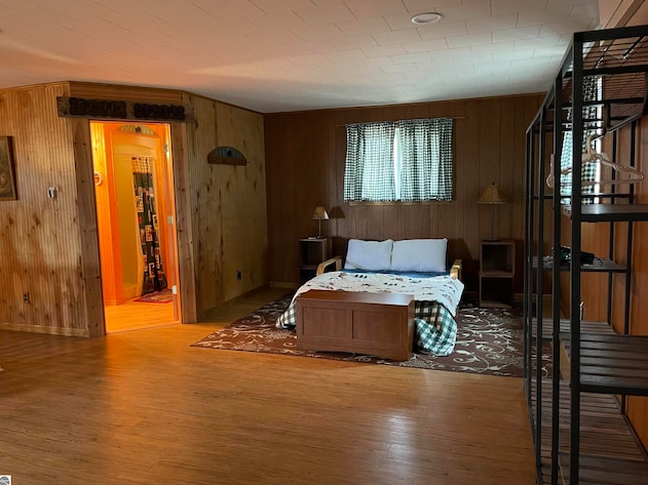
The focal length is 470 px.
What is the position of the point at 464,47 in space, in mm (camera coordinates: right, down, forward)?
(1067, -1479, 3587)

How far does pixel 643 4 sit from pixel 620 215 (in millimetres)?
1424

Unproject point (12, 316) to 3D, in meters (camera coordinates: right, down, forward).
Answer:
(-3.30, 0.78, 5.04)

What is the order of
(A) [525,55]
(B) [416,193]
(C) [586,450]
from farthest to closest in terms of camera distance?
1. (B) [416,193]
2. (A) [525,55]
3. (C) [586,450]

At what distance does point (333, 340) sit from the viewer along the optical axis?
403cm

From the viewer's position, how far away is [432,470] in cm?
241

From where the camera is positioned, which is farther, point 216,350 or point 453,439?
point 216,350

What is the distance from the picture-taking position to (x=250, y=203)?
6.40 m

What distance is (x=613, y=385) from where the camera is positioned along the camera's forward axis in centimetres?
134

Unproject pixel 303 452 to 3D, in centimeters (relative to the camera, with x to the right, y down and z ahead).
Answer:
(-11, 115, 259)

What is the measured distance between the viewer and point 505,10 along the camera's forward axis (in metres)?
2.83

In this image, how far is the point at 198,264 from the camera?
17.2ft

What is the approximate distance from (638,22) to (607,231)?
1.31 metres

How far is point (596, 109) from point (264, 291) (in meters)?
4.49

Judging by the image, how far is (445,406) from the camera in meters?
3.08

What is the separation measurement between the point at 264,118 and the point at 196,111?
1.66 metres

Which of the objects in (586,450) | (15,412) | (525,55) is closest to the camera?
(586,450)

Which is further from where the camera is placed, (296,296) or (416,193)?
(416,193)

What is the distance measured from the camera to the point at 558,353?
1.55m

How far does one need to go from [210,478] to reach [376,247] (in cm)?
401

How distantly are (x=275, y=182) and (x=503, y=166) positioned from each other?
3.05 metres

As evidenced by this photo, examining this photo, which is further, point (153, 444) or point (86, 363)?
point (86, 363)

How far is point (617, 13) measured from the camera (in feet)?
7.82
